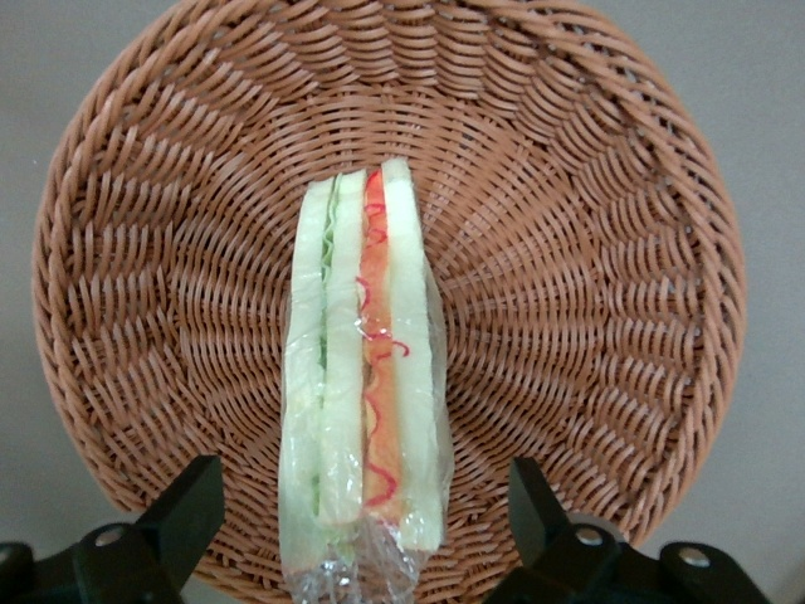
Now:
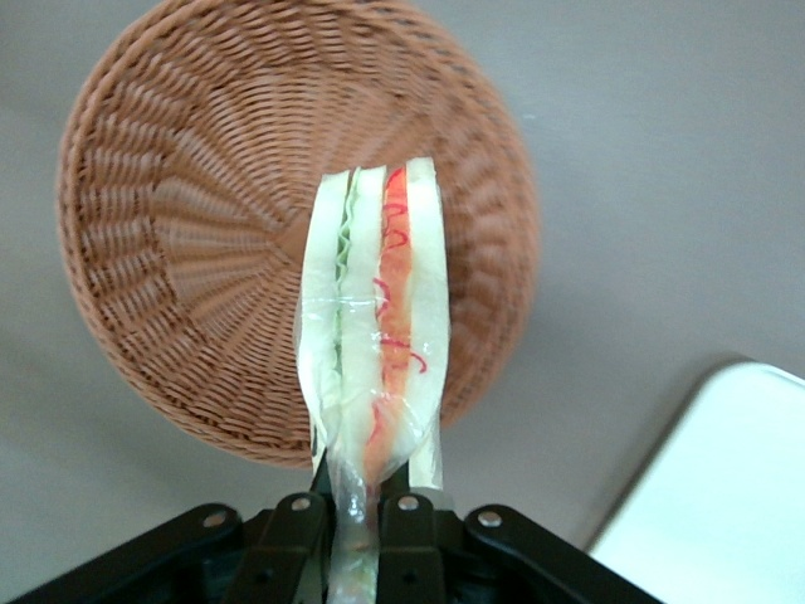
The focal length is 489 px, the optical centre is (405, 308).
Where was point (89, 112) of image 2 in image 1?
[101, 123]
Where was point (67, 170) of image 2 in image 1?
[55, 203]
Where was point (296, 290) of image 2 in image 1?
hidden
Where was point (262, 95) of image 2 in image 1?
[344, 121]
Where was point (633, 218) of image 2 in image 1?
out of view
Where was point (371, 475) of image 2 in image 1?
moved
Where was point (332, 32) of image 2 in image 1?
[471, 48]
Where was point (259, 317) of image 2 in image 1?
hidden
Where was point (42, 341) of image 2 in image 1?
out of view
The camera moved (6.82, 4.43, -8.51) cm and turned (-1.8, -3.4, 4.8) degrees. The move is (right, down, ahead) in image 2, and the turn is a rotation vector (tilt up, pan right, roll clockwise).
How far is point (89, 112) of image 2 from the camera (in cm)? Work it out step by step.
Same point in image 1: (101, 123)
Lens distortion: small
Without the rotation = (101, 123) rotated by (1.8, 3.4, -4.8) degrees = (122, 137)
Disparity in x = 122 − 89 = 33 px
Pixels from centre = 122 − 405 = -283 px
Depth = (focal length × move right − pixels from centre × move ahead) ÷ disparity = (489 × 6.82 − (-283) × (-8.51)) ÷ 33 = (3334.98 − 2408.33) ÷ 33 = 926.65 ÷ 33 = 28.1 cm
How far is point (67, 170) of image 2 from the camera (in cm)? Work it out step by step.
Same point in image 1: (55, 203)
Lens distortion: small
Without the rotation = (55, 203) rotated by (1.8, 3.4, -4.8) degrees = (87, 219)
Disparity in y = 219 − 170 = 49 px
Pixels from centre = 219 − 308 = -89 px
Depth = (focal length × move down − pixels from centre × move ahead) ÷ disparity = (489 × 4.43 − (-89) × (-8.51)) ÷ 49 = (2166.27 − 757.39) ÷ 49 = 1408.88 ÷ 49 = 28.8 cm
